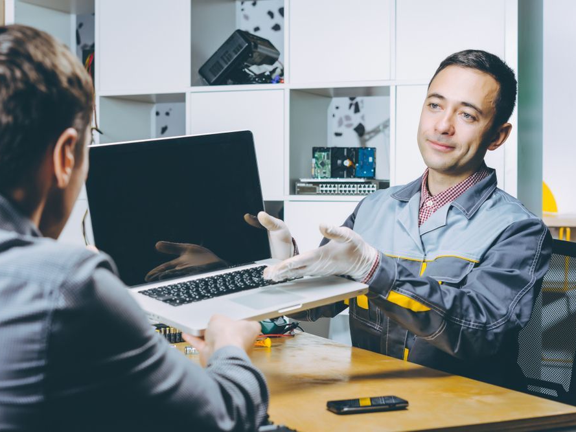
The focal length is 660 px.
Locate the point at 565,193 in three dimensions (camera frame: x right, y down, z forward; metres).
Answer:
(1.43, -0.11, 3.40)

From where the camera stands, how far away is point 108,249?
4.45 feet

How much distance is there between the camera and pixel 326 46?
249 cm

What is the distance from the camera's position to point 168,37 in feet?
8.72

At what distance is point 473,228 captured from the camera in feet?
5.24

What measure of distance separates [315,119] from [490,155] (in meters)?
0.78

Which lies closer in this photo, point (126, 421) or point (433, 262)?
point (126, 421)

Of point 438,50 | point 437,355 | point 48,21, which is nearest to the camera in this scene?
point 437,355

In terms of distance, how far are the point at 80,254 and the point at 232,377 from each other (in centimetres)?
28

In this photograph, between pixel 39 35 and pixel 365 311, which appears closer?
pixel 39 35

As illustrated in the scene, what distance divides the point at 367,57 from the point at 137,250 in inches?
54.5

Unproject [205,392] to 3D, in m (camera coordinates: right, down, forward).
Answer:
(-0.09, 0.19, 0.72)

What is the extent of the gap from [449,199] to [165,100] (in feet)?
5.23

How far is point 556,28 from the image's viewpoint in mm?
3385

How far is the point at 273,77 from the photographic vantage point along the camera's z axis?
8.75ft

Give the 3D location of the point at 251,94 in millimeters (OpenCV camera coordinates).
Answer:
(-144, -475, 2562)

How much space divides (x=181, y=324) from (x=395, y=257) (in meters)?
0.76

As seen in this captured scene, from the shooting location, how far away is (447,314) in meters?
1.34

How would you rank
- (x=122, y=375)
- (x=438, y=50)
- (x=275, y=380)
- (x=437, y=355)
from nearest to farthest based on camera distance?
(x=122, y=375) < (x=275, y=380) < (x=437, y=355) < (x=438, y=50)

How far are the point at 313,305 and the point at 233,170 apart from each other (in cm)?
45

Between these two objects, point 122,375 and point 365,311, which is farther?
point 365,311

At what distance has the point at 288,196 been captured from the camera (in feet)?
8.29

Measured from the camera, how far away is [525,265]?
1476 millimetres
